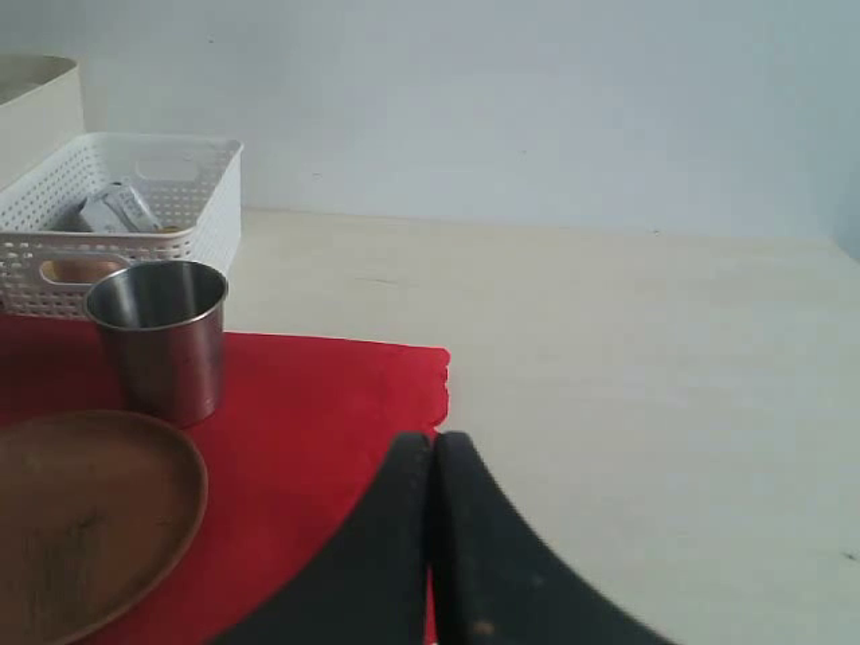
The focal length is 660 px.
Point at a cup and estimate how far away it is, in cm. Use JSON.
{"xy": [156, 312], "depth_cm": 40.9}
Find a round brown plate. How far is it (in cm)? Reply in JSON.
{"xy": [102, 489], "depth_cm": 34.7}
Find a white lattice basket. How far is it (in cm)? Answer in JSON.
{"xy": [186, 175], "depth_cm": 62.4}
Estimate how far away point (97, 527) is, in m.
0.327
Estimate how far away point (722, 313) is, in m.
0.560
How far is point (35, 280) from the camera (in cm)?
44.5
